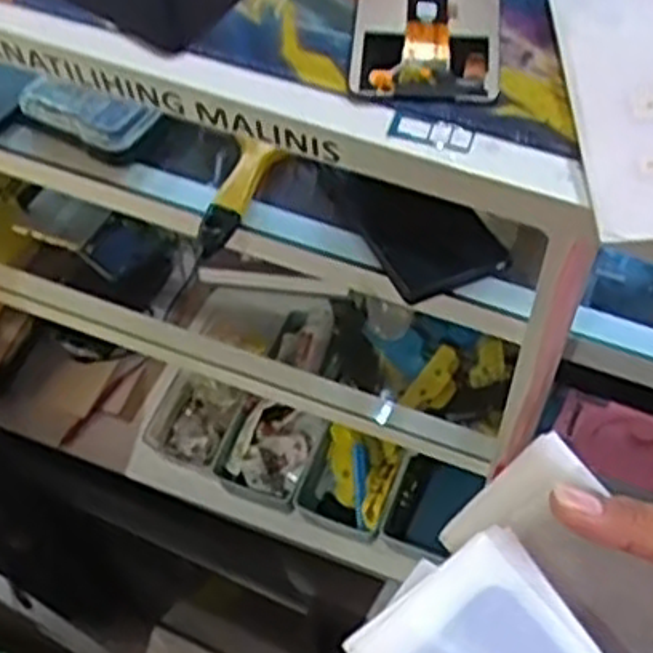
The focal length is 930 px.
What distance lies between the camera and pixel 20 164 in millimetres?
669

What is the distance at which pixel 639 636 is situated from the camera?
38.7cm

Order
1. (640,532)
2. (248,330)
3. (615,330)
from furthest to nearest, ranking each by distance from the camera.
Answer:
1. (248,330)
2. (615,330)
3. (640,532)

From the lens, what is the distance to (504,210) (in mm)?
427

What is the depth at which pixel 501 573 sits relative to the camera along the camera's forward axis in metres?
0.376

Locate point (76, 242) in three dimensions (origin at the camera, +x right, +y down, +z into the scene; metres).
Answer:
(-0.237, -0.080, 0.905)

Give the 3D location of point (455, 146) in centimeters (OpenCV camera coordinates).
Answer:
(5.8, -8.1, 41.5)

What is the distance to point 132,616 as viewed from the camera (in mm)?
1303

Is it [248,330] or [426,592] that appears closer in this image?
[426,592]

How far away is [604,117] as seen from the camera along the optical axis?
0.399 meters

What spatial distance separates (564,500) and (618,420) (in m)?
0.739

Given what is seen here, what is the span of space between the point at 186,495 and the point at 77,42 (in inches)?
29.40

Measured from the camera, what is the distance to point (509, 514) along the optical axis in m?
0.405

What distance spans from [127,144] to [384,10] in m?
0.256

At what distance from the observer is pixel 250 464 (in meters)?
1.037

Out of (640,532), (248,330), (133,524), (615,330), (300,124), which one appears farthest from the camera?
(248,330)

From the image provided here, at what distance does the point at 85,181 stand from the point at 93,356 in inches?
21.15

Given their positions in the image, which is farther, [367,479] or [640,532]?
[367,479]

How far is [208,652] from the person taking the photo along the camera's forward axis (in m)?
1.299

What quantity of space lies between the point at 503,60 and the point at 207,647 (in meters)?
1.067

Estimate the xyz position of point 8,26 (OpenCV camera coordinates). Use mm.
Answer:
(-153, -145, 464)

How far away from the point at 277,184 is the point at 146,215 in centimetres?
10.2

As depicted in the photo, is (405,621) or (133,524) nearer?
(405,621)
